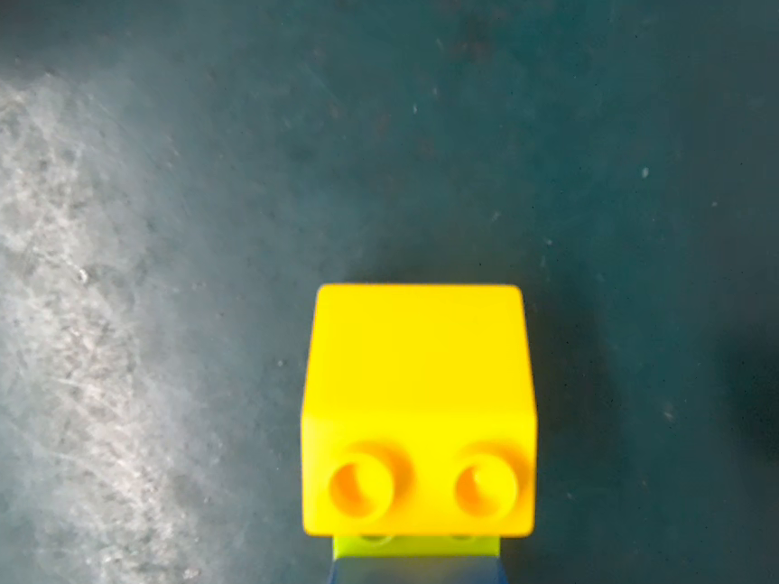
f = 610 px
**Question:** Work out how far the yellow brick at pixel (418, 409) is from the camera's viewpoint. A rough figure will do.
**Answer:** It's roughly 91mm from the lens.

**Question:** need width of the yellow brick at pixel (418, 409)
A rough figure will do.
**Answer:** The yellow brick at pixel (418, 409): about 35mm.

